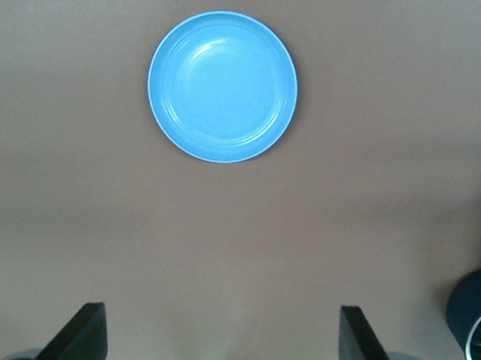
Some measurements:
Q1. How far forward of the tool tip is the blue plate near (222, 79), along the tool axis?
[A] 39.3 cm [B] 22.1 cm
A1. A

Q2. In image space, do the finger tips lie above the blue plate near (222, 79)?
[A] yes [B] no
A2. B

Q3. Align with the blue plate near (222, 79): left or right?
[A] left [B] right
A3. A

